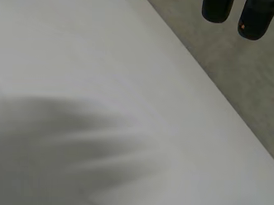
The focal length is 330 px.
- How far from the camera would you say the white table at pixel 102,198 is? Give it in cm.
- ~21 cm
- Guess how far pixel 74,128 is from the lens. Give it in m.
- ~0.24 m
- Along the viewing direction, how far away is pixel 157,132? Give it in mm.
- ~327 mm
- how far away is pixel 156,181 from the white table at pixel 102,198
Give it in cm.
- ~7 cm
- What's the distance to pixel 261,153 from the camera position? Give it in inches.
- ~23 in
